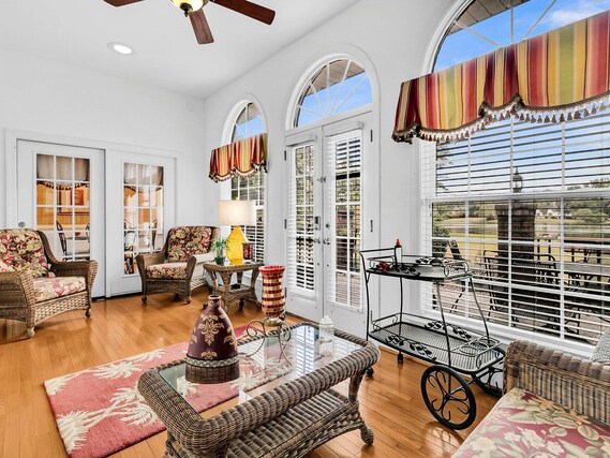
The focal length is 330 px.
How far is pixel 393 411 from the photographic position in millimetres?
1904

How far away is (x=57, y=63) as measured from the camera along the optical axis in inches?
165

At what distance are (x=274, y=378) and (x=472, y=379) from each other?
4.04ft

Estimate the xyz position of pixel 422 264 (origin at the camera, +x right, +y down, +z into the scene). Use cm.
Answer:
(84, 25, 234)

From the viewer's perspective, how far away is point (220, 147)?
4876mm

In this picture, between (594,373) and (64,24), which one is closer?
(594,373)

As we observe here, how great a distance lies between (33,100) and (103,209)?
4.81ft

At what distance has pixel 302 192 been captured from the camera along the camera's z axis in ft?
12.0

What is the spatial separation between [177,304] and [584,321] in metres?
4.06

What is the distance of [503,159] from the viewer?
2.17 meters

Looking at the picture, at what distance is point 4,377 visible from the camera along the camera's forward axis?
2365 mm

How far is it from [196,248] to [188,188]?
1094 mm

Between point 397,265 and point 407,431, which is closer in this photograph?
point 407,431

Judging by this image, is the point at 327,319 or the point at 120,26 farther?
the point at 120,26

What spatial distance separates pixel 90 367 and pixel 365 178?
104 inches

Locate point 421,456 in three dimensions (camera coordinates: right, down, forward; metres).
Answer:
(0.55, 1.06, 1.55)

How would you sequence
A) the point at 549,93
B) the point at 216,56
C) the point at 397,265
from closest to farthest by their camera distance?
1. the point at 549,93
2. the point at 397,265
3. the point at 216,56

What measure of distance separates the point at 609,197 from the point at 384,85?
1.77 meters

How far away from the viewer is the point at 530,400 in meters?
1.23

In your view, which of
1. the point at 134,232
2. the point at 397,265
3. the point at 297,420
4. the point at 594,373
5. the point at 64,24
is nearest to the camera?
the point at 594,373

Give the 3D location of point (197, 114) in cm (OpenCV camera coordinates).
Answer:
(-170, -182, 536)

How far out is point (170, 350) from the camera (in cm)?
281

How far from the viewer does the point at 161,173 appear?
16.7 ft
